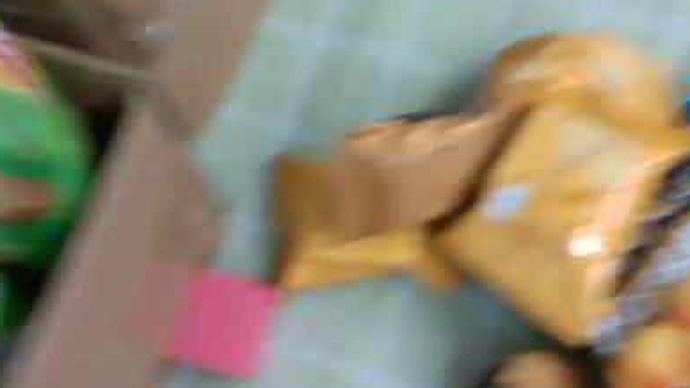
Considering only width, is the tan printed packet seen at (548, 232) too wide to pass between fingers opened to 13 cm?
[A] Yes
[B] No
[B] No
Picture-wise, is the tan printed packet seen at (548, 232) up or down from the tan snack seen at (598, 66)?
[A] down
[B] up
[A] down
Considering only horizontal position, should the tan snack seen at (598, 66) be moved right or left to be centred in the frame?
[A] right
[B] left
[B] left
